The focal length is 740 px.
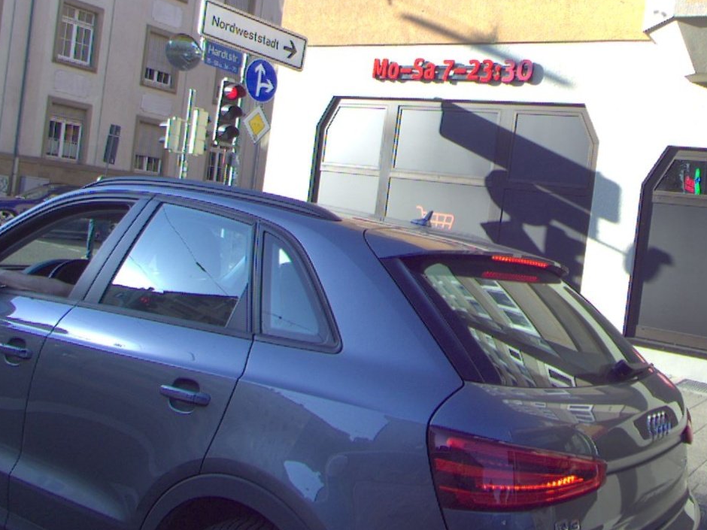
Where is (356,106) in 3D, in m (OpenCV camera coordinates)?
(0.07, -2.46, 12.03)

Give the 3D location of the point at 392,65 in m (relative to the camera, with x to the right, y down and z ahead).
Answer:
(0.63, -2.98, 11.51)

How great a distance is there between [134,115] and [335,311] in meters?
28.3

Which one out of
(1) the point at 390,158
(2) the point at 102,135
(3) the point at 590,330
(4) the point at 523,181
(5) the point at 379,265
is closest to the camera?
(5) the point at 379,265

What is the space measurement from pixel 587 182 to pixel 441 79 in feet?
9.00

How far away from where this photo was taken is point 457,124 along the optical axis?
35.5 feet

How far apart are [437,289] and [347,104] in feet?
33.5

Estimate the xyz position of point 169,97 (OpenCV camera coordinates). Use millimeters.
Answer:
(-7082, -6398, 30846)

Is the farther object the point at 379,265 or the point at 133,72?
the point at 133,72

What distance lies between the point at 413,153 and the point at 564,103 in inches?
101

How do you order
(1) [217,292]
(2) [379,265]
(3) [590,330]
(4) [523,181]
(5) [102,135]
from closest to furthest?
(2) [379,265] → (3) [590,330] → (1) [217,292] → (4) [523,181] → (5) [102,135]

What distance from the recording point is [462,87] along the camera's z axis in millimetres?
10729

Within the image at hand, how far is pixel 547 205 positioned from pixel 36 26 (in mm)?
22530

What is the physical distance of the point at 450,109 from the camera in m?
10.9

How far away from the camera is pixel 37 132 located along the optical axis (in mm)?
27381

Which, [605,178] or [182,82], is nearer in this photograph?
[605,178]

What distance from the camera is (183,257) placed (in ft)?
9.82

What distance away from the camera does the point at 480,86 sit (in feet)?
34.5

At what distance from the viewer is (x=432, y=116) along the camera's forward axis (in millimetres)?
11084

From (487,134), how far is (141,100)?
73.1 feet

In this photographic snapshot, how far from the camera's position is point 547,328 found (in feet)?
8.57

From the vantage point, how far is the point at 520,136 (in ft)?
33.3

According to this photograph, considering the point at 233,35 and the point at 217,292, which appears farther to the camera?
the point at 233,35
